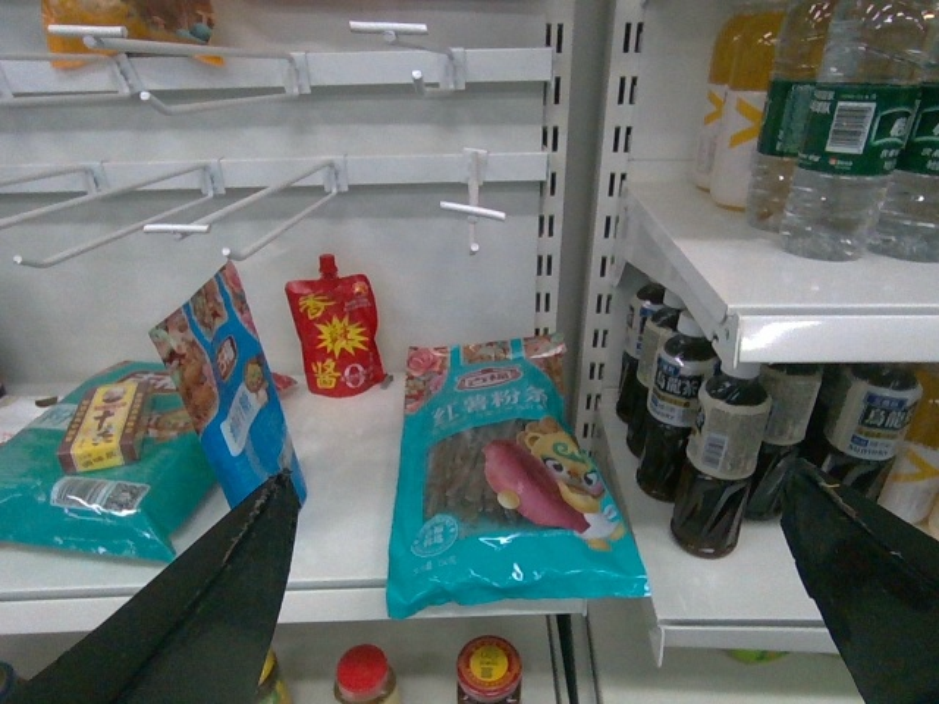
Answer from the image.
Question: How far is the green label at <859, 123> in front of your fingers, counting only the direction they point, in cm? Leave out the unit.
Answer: 33.7

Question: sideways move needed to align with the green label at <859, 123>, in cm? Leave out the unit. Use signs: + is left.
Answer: -24.1

